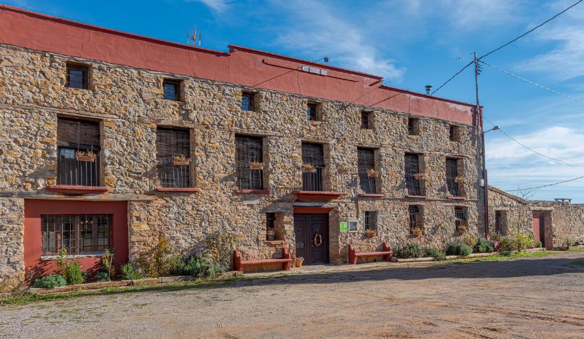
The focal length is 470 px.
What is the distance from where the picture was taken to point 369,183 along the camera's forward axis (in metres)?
19.9

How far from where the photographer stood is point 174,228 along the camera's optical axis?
14.8 metres

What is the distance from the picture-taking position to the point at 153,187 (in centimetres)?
1452

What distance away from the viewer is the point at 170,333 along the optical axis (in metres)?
7.27

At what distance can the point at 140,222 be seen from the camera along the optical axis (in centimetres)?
1412

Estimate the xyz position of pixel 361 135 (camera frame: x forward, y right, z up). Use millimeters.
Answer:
(19734, 2930, 1435)

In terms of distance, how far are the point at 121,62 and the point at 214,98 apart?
10.4ft

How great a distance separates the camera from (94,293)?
11914mm

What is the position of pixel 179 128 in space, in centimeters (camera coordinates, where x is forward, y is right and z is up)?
(1543, -367, 135)

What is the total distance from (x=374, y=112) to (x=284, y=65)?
190 inches

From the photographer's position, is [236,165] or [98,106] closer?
[98,106]

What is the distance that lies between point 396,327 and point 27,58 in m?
11.8

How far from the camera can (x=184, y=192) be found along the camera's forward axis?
15039 mm

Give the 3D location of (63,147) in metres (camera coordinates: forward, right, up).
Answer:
(13.48, -6.56, 0.64)

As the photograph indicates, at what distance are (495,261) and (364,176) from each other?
20.6 feet

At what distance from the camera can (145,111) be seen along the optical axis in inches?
576

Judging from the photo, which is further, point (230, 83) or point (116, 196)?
point (230, 83)

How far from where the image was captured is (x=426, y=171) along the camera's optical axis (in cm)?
2159

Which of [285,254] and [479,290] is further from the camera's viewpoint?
[285,254]

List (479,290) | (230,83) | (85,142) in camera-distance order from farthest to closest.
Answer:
(230,83), (85,142), (479,290)

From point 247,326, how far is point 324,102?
12.6 meters

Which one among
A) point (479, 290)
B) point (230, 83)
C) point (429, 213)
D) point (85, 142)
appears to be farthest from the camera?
point (429, 213)

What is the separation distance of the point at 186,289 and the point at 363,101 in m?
11.5
